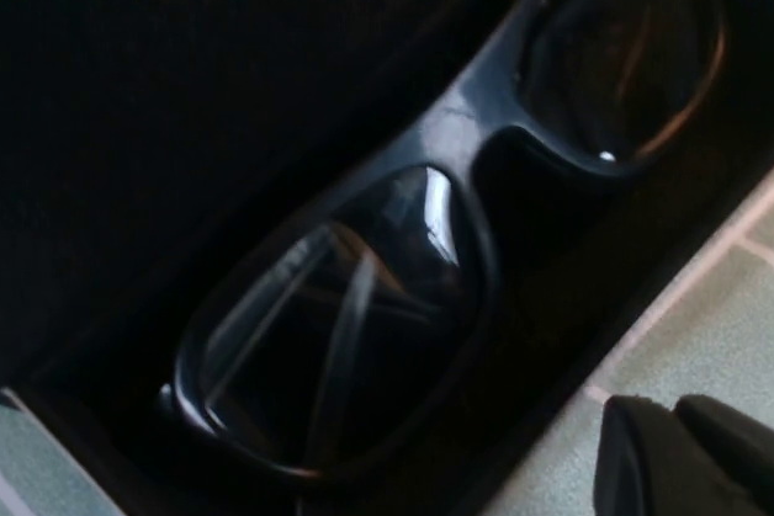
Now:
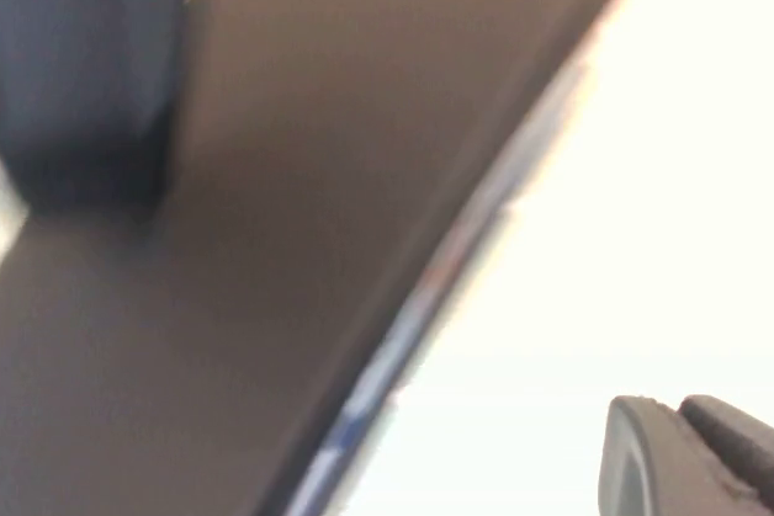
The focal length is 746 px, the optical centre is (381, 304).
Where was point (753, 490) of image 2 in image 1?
on the gripper
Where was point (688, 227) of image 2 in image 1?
out of view
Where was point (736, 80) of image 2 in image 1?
out of view
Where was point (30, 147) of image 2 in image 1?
out of view
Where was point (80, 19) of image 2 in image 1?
out of view
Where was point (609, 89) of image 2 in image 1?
out of view
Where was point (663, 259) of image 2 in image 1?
out of view
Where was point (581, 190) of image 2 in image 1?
out of view
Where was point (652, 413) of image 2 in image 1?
on the gripper
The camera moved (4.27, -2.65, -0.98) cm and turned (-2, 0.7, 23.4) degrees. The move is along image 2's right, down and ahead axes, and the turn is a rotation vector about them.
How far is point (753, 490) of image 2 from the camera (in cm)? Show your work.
In image 1: it moves with the camera, so can't triangulate
Depth by eye ≈ 8.2 cm
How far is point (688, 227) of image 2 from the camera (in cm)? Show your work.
In image 1: out of view, so can't triangulate
Depth by eye ≈ 16.4 cm
